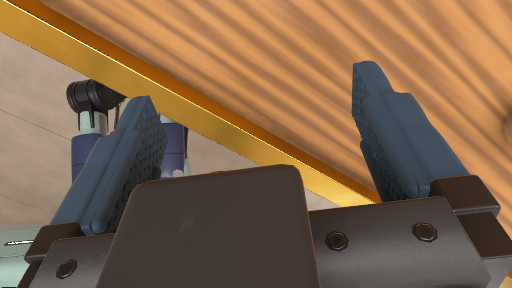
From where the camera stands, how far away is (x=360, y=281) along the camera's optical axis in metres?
0.060

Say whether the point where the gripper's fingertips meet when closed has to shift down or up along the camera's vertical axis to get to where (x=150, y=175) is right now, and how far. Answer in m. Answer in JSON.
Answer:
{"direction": "down", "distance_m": 0.033}

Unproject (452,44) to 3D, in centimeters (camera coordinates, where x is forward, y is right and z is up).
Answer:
(31.2, 19.1, 9.7)

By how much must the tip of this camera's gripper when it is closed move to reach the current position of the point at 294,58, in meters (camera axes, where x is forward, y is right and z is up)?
(0.167, 0.040, 0.067)

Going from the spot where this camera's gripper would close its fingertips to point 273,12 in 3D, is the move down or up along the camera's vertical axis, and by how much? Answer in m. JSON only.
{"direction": "up", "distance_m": 0.101}

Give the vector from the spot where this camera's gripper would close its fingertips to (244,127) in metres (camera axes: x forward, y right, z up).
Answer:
(0.201, -0.011, -0.001)

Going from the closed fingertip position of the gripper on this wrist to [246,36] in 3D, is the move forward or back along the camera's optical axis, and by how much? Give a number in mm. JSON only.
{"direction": "forward", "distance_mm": 153}

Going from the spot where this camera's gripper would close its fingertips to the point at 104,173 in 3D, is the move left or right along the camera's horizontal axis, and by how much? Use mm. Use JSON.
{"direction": "left", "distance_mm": 52}

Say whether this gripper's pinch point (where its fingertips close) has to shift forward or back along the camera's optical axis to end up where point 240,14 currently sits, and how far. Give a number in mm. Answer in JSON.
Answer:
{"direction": "forward", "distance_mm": 140}

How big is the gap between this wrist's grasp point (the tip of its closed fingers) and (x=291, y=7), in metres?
0.174

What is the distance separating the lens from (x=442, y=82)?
0.339 m

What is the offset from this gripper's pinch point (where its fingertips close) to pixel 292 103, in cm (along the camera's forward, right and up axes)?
(20.2, 4.2, 2.6)

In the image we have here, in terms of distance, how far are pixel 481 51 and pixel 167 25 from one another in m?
0.307

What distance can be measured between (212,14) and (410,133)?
24.4 cm

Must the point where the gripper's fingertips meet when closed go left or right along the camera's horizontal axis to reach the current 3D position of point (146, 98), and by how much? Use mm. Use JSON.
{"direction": "left", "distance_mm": 50}

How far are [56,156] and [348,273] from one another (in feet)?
5.529

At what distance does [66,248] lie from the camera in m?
0.078

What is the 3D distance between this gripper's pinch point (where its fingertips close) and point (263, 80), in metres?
0.190

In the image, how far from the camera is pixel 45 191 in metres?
1.628

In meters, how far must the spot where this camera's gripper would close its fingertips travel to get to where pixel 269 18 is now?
0.172
